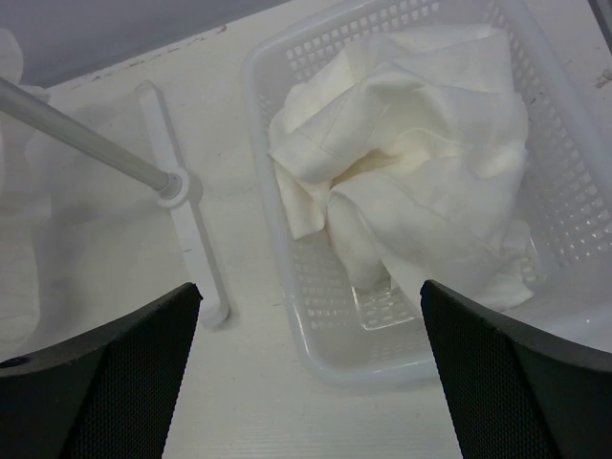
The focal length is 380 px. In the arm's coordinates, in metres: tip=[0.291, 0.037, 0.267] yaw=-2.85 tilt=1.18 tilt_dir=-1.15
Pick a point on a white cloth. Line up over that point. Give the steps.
White cloth: pixel (398, 147)
Going straight down, the gripper lands at: (386, 321)
Error right in the picture ≈ 0.028 m
Error up in the picture ≈ 0.145 m
Picture right, in the arm's axes = (cos(yaw), sin(yaw)) = (cos(-2.85), sin(-2.85)) = (-0.958, -0.287)
Picture up, in the arm's axes = (-sin(yaw), cos(yaw)) = (0.287, -0.958)
Move = error right × picture right + error up × picture up = 0.028 × (-0.958, -0.287) + 0.145 × (0.287, -0.958) = (0.015, -0.147) m
Target = tip + move = (0.291, 0.037) + (0.015, -0.147) = (0.306, -0.110) m
Distance to move = √(0.015² + (-0.147)²) = 0.148 m
Lined up before moving (within 0.02 m)? 0.148 ≥ 0.02, so no
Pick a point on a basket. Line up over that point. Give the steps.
Basket: pixel (358, 338)
Going straight down, the gripper lands at: (386, 321)
Error right in the picture ≈ -0.024 m
Error up in the picture ≈ -0.018 m
Picture right, in the arm's axes = (cos(yaw), sin(yaw)) = (cos(-2.85), sin(-2.85)) = (-0.958, -0.287)
Picture up, in the arm's axes = (-sin(yaw), cos(yaw)) = (0.287, -0.958)
Move = error right × picture right + error up × picture up = -0.024 × (-0.958, -0.287) + (-0.018) × (0.287, -0.958) = (0.018, 0.024) m
Target = tip + move = (0.291, 0.037) + (0.018, 0.024) = (0.309, 0.061) m
Distance to move = √(0.018² + 0.024²) = 0.030 m
Lined up before moving (within 0.02 m)? 0.030 ≥ 0.02, so no
